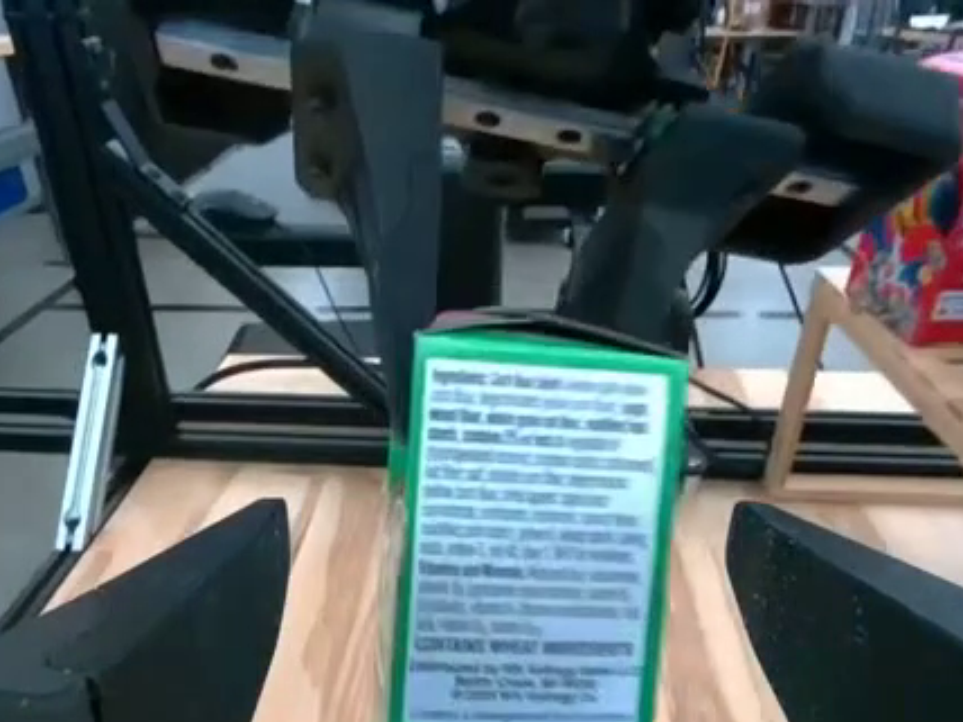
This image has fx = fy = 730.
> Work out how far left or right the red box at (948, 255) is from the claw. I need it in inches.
right: 8.7 inches
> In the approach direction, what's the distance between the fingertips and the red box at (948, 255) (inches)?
9.5 inches
